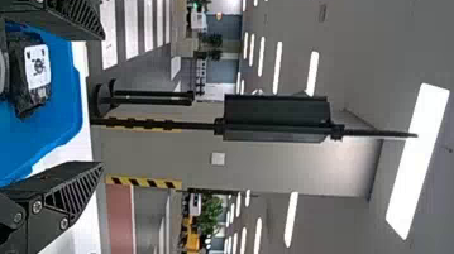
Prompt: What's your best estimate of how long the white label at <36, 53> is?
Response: 6.5 centimeters

